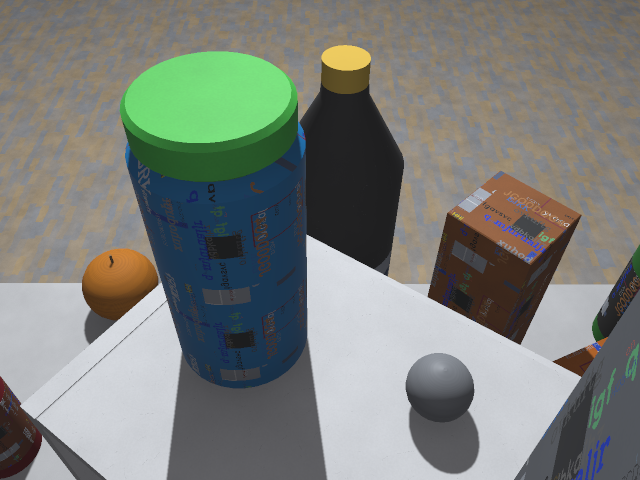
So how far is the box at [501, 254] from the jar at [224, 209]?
About 28.4cm, straight-line.
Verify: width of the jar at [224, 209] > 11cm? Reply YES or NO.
NO
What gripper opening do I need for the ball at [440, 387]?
2.8cm wide.
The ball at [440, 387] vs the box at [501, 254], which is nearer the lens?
Closer: the ball
